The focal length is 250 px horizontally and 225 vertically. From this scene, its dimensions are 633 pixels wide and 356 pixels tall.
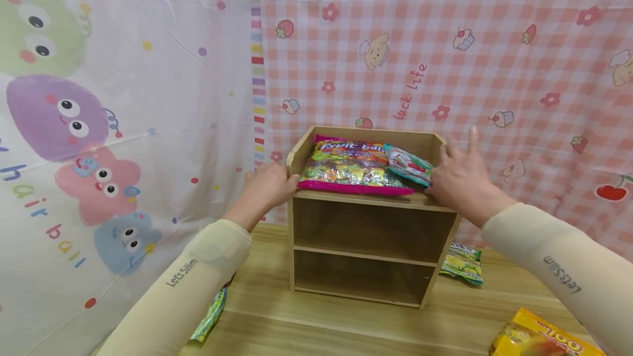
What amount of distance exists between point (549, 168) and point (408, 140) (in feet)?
1.131

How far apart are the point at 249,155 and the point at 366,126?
0.361 meters

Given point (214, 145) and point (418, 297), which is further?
point (214, 145)

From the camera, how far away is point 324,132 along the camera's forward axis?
0.662 meters

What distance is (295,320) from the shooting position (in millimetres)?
547

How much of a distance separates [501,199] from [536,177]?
452 millimetres

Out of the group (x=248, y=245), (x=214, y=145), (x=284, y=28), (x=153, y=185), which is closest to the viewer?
(x=248, y=245)

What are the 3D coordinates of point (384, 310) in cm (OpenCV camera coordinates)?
(15.2, 34.0, 57.0)

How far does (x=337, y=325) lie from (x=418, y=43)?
2.306 feet

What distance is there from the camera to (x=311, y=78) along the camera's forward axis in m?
0.610

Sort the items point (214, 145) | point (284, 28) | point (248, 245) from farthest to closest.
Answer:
point (214, 145), point (284, 28), point (248, 245)

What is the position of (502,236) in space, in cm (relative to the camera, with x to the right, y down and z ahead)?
(21.3, 7.6, 28.7)

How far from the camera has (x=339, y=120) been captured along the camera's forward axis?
2.147ft

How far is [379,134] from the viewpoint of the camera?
25.36 inches

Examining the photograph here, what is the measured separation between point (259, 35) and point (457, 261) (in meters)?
0.823

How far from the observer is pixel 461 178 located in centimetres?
36.5

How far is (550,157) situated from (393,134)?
375 millimetres

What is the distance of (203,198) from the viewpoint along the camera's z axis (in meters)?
0.754

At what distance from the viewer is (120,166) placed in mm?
530

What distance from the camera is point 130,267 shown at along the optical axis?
1.846 ft

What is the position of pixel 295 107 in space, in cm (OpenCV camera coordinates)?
(-6.0, -20.5, 64.6)

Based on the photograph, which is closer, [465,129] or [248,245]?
[248,245]

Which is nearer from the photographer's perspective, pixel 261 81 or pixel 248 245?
pixel 248 245
